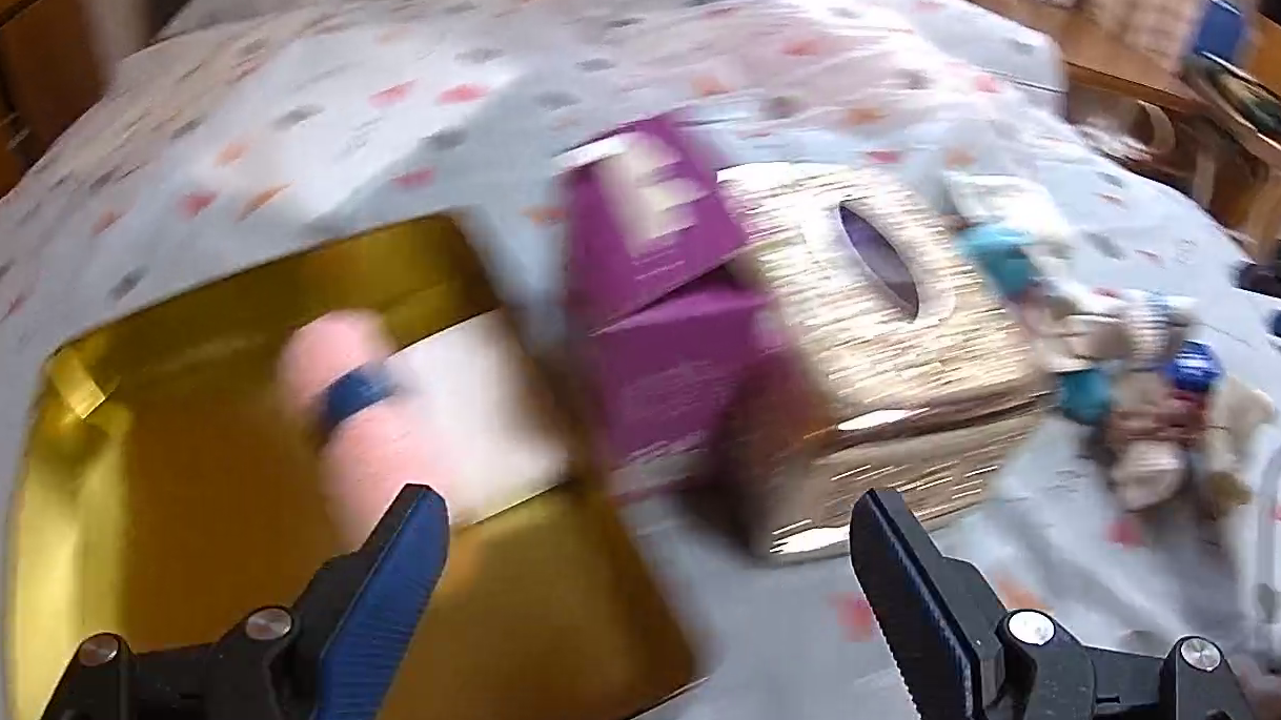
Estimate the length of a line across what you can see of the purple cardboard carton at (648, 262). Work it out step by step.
Physical span ≈ 14.0 cm
Endpoints: (614, 131), (700, 460)
Apparent span = sqrt((700 - 614)^2 + (460 - 131)^2) = 340 px
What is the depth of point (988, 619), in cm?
7.2
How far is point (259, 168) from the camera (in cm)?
44.8
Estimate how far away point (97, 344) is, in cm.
27.3
